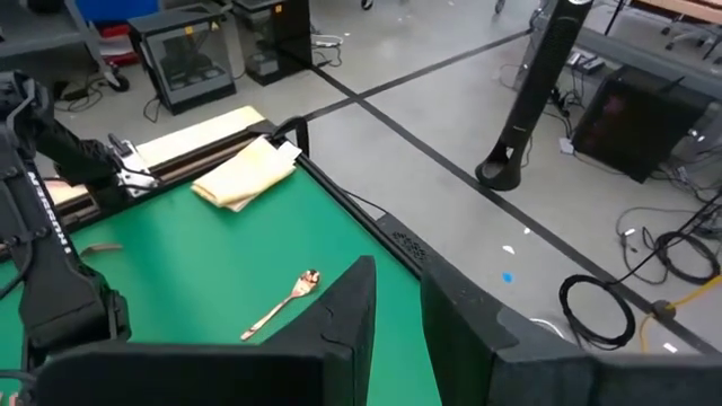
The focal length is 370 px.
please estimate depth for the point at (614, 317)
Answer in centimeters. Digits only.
150.7

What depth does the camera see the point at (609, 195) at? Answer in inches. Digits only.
81.6

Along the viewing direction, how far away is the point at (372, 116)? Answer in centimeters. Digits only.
251.2

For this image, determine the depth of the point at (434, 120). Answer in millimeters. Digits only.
2515

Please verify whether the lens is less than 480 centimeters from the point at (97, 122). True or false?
true

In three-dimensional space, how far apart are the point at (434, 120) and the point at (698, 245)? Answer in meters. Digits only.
1.597

